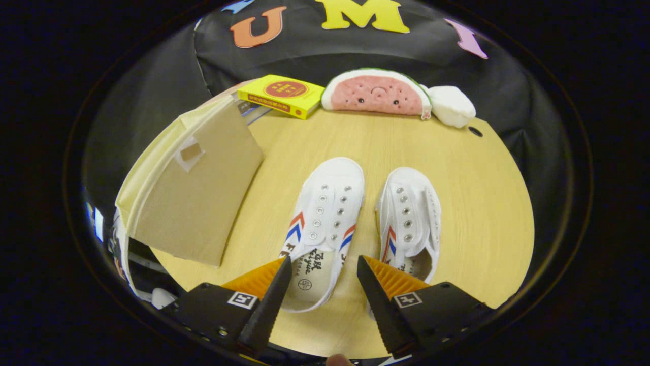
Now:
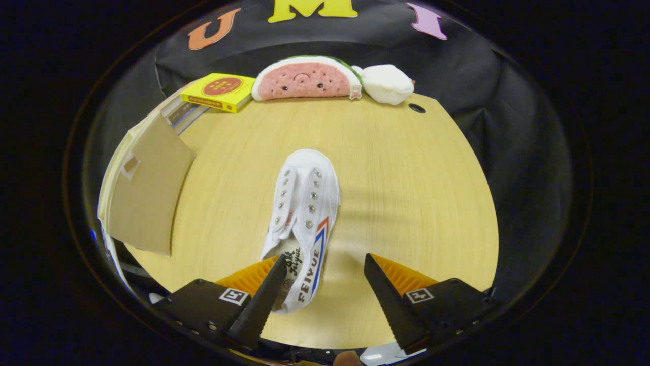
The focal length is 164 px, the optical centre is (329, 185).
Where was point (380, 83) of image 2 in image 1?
[449, 105]
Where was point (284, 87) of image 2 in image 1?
[360, 99]
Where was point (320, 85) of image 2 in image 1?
[396, 102]
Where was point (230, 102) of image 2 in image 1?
[300, 106]
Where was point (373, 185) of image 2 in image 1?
[460, 206]
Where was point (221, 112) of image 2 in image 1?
[286, 116]
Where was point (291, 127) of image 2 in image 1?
[376, 142]
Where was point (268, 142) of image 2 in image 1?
[356, 155]
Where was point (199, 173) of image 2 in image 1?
[269, 179]
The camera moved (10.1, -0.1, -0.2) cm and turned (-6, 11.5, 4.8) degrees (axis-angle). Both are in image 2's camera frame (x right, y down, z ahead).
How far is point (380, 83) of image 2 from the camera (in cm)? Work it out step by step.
Match in image 1: (449, 105)
Lens distortion: too large to triangulate
Estimated depth ≈ 30.5 cm
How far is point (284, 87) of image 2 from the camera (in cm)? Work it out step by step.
Match in image 1: (360, 99)
Lens distortion: too large to triangulate
Estimated depth ≈ 33.5 cm
